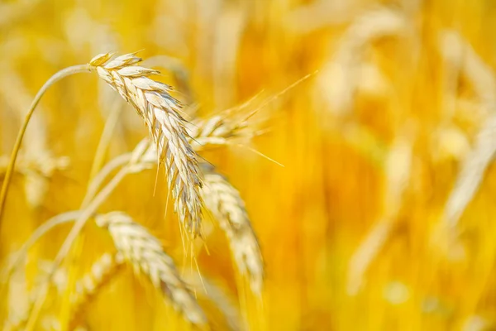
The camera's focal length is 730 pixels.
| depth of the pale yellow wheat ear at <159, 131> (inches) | 11.8 |
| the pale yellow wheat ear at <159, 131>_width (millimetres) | 15 |
